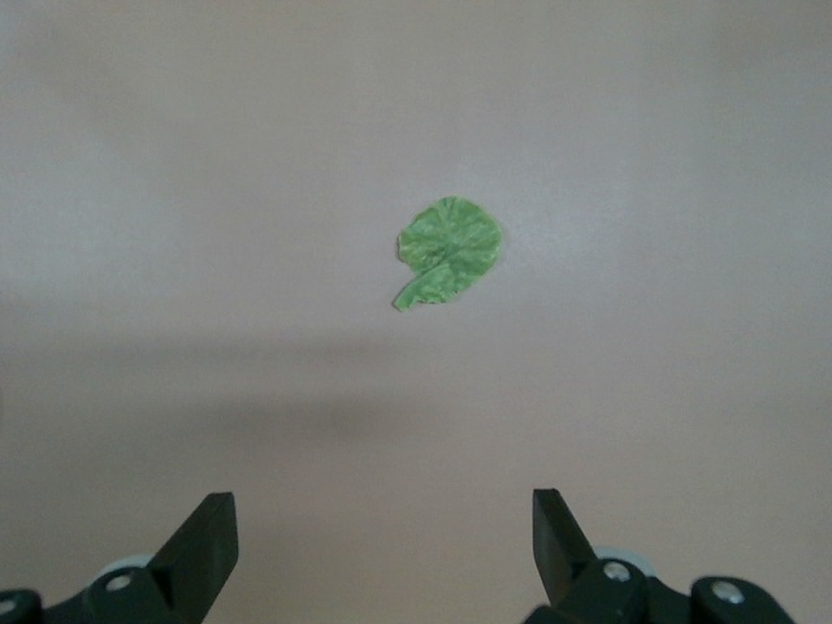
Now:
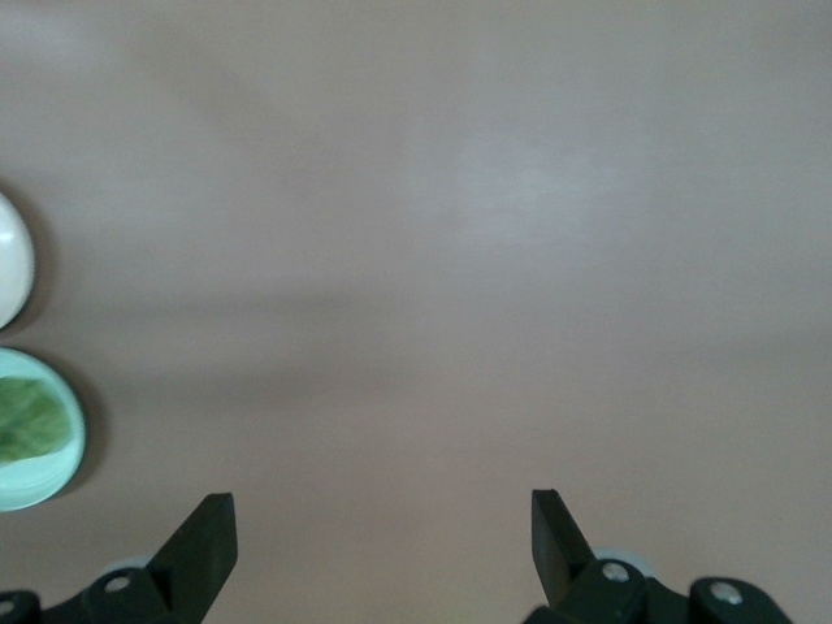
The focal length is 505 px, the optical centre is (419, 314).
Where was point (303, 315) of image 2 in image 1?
[175, 315]
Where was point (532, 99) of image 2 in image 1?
[409, 107]
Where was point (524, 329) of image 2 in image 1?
[399, 339]
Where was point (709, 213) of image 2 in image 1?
[591, 227]
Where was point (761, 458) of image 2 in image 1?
[653, 488]
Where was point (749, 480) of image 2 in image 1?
[641, 512]
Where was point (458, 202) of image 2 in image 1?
[333, 207]
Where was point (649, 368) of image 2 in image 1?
[531, 386]
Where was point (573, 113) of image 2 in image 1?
[451, 122]
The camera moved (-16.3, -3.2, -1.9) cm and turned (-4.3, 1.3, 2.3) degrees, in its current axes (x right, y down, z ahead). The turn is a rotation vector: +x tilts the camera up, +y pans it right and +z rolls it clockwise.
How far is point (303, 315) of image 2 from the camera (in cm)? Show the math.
In image 1: (175, 315)
Lens distortion: small
With the camera's turn undone = (175, 315) rotated by (4.3, -1.3, -2.3) degrees = (160, 287)
Shift in x = 160 - 303 = -143 px
Pixels from centre = 160 - 419 = -259 px
Depth = (focal length * move right - pixels from centre * move ahead) / shift = (505 * (-16.3) - (-259) * (-1.9)) / (-143) = (-8231.5 - 492.1) / (-143) = -8723.6 / (-143) = 61.0 cm
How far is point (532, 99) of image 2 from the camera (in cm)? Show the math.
In image 1: (409, 107)
Lens distortion: small
With the camera's turn undone = (409, 107) rotated by (4.3, -1.3, -2.3) degrees = (388, 62)
Shift in x = 388 - 532 = -144 px
Pixels from centre = 388 - 419 = -31 px
Depth = (focal length * move right - pixels from centre * move ahead) / shift = (505 * (-16.3) - (-31) * (-1.9)) / (-144) = (-8231.5 - 58.9) / (-144) = -8290.4 / (-144) = 57.6 cm
